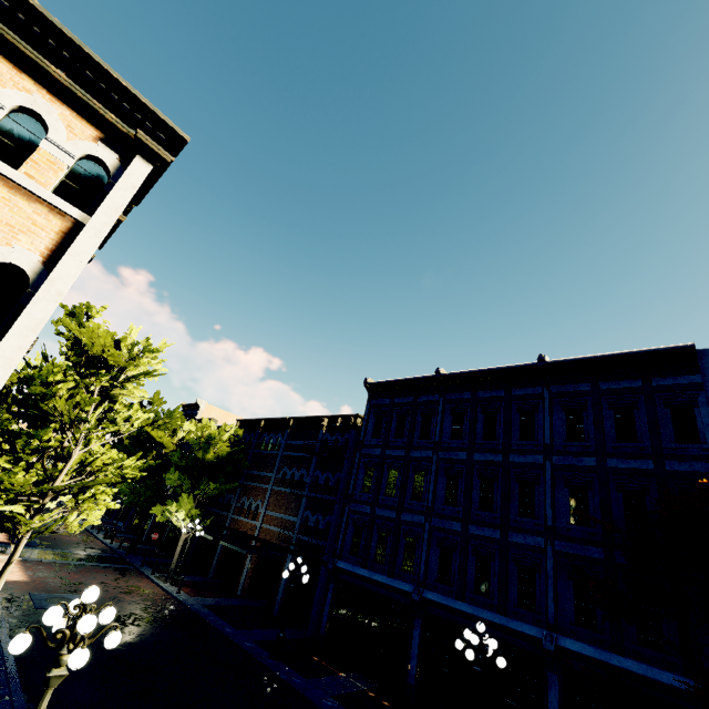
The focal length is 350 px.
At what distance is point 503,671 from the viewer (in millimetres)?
11969

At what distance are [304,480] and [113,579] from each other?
466 inches

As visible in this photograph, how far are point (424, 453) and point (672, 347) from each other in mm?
10674

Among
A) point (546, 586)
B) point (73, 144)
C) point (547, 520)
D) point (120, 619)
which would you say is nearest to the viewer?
point (73, 144)

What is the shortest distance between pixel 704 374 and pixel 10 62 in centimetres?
1949

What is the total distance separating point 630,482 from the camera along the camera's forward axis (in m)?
12.1

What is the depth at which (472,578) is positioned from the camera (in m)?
13.9

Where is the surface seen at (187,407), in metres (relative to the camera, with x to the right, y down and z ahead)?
(-20.15, 6.36, 42.84)

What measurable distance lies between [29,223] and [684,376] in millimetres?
18259

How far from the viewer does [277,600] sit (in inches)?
813

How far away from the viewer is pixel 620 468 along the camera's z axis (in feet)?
40.5

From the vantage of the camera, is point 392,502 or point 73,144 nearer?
point 73,144

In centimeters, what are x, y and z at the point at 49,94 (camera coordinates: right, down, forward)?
(-520, -443, 604)

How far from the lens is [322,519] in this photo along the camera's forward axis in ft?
70.2

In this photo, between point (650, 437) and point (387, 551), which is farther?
point (387, 551)

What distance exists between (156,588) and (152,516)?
17190 mm

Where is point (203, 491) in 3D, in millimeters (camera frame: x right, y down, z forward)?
(-10058, 9100, 23578)

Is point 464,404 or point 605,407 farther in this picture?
point 464,404

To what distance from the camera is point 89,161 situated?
6.49 meters

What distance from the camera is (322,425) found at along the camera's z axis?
2477 cm

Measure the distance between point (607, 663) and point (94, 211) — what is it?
674 inches

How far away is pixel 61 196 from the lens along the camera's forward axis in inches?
240

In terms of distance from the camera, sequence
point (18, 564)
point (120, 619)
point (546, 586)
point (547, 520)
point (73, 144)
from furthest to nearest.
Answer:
point (18, 564)
point (120, 619)
point (547, 520)
point (546, 586)
point (73, 144)
